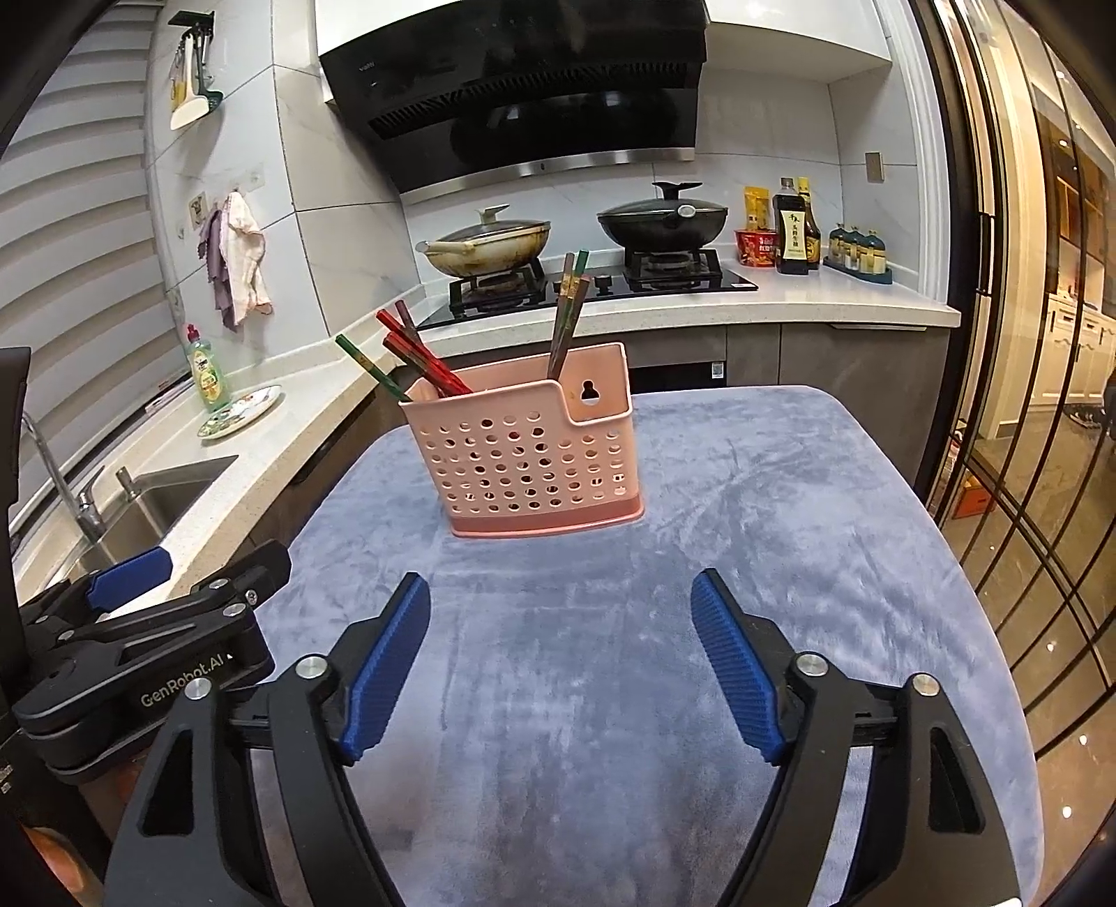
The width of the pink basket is 17.5 cm.
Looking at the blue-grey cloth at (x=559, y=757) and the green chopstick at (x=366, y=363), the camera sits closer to the blue-grey cloth.
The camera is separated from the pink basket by 34.1 cm.
